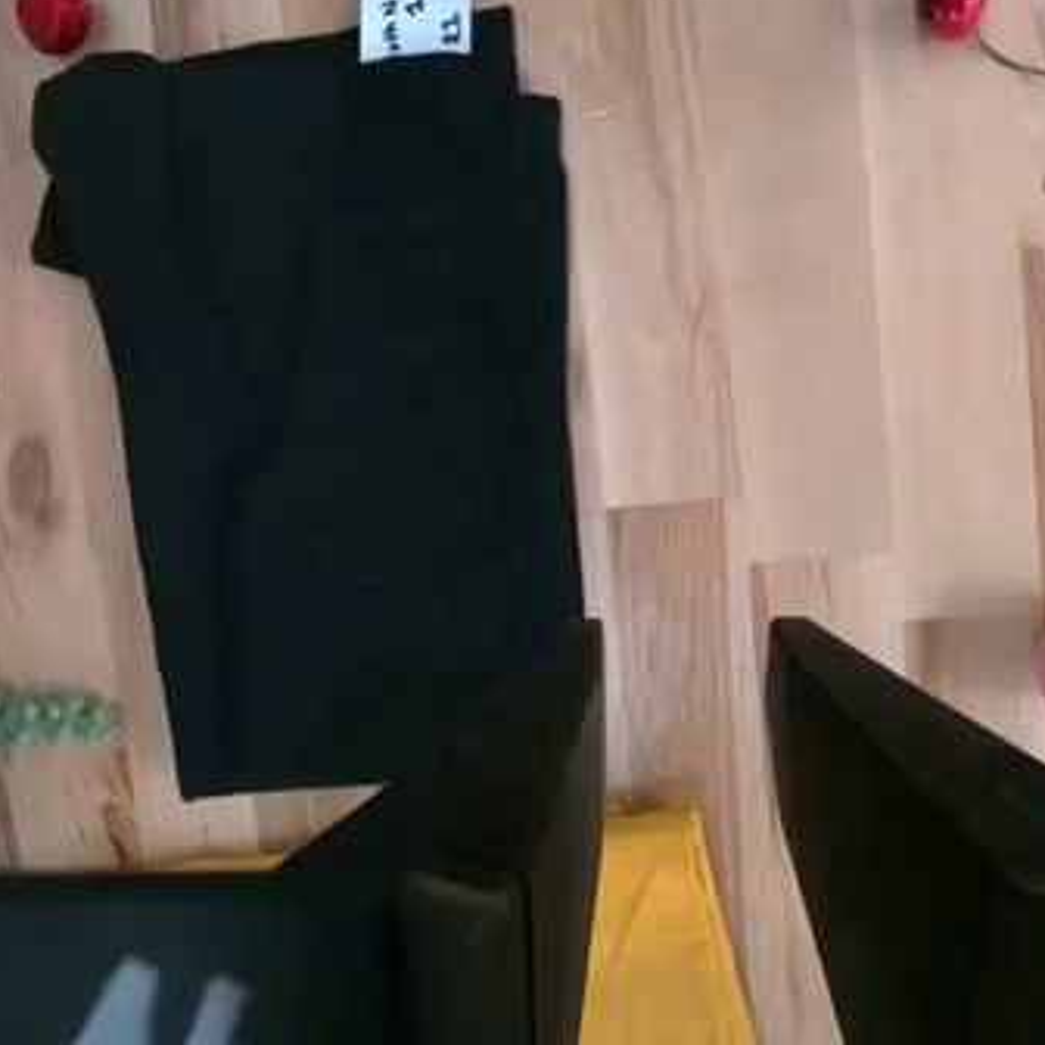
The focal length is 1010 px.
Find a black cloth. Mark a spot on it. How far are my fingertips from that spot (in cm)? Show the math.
Where the fingertips would meet: pixel (697, 660), depth ≈ 10.9 cm
Black cloth: pixel (309, 200), depth ≈ 31.5 cm
Ahead = object depth - fingertip depth = 31.5 - 10.9 = 20.6 cm
Right of the fingertips ≈ -10.1 cm
Down from the fingertips ≈ -10.8 cm
Total distance = √(ahead² + right² + down²) = √(20.6² + (-10.1)² + (-10.8)²) = 25.4 cm
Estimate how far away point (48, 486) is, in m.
0.344
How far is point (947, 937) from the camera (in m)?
0.063
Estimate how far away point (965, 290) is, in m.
0.307
